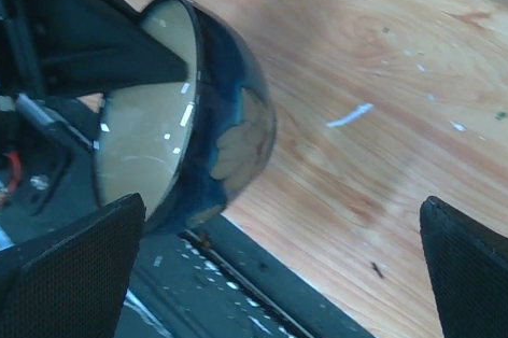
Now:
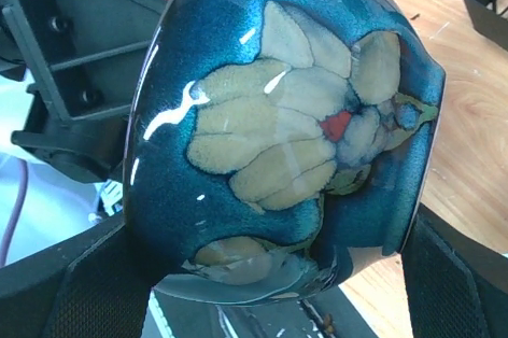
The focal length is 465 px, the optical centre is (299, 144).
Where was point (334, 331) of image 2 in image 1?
[211, 244]
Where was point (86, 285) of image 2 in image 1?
on the gripper
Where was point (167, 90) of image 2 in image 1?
moved
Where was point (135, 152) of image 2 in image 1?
moved
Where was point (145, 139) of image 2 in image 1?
moved
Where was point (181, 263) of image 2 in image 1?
moved
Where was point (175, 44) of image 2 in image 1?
moved
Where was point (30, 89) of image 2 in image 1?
out of view
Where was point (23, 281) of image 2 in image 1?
on the gripper
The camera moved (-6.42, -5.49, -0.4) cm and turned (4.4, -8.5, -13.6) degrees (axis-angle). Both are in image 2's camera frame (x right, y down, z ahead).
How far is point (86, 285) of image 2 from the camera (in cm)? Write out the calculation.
In image 1: it moves with the camera, so can't triangulate
Depth by eye: about 9.3 cm
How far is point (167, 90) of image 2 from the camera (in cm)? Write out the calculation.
In image 1: it moved, so can't triangulate
Depth by eye: about 10.0 cm
